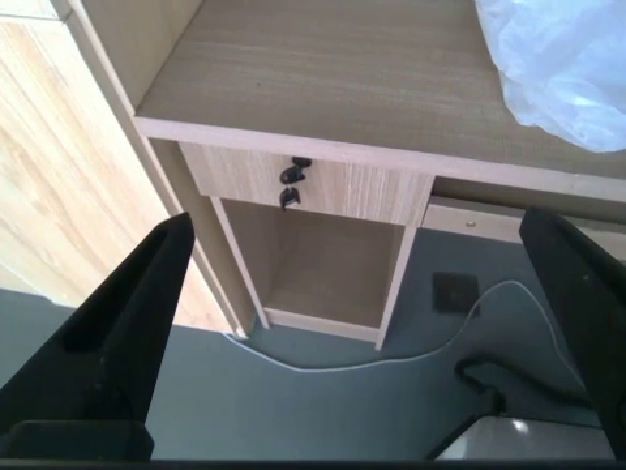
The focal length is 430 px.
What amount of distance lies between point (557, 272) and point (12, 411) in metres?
0.12

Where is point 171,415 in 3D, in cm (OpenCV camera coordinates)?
(-33.0, 42.4, 99.8)

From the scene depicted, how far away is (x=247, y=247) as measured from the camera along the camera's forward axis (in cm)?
79.4

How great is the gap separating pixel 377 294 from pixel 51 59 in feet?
2.58

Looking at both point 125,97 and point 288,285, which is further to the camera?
point 288,285

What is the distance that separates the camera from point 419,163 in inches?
17.11

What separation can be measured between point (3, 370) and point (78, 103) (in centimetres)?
93.0

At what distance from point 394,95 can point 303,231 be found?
0.66 metres

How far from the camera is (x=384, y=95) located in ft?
1.54

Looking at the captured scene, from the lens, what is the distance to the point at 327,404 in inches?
39.34

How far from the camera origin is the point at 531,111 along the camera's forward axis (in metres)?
0.42

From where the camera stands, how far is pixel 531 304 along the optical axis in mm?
1107

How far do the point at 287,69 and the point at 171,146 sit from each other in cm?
17.5

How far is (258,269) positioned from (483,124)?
57.2 cm

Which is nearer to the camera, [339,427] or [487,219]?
[487,219]

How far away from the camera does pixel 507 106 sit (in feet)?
1.47

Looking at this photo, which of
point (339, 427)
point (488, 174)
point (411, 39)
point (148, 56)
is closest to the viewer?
point (488, 174)

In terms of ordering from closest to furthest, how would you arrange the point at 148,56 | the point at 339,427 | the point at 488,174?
the point at 488,174, the point at 148,56, the point at 339,427

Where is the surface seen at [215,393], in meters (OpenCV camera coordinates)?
(-0.231, 0.381, 1.023)

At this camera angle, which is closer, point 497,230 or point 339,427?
point 497,230

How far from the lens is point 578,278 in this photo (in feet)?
0.33

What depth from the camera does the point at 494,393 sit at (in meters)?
0.99

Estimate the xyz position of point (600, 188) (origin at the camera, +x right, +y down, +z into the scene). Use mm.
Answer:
(281, -45, 413)
